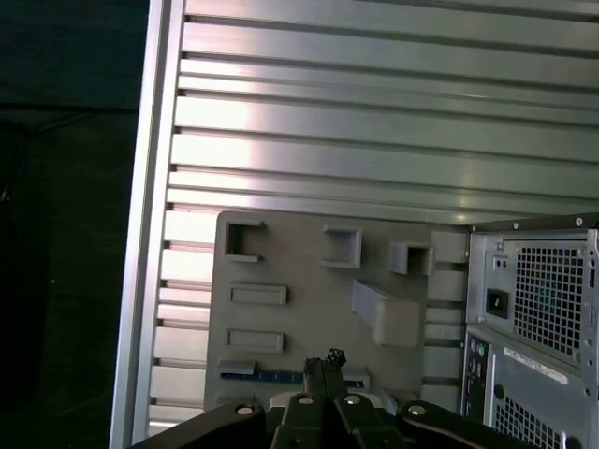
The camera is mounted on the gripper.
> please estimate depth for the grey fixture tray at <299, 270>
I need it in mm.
roughly 372 mm
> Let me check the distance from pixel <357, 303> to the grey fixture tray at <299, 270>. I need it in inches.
roughly 2.5 in
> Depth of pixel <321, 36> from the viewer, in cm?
roughly 38.9 cm
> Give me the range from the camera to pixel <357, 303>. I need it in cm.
roughly 35.5 cm
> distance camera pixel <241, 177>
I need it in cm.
roughly 38.4 cm
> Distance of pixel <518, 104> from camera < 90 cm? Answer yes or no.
yes
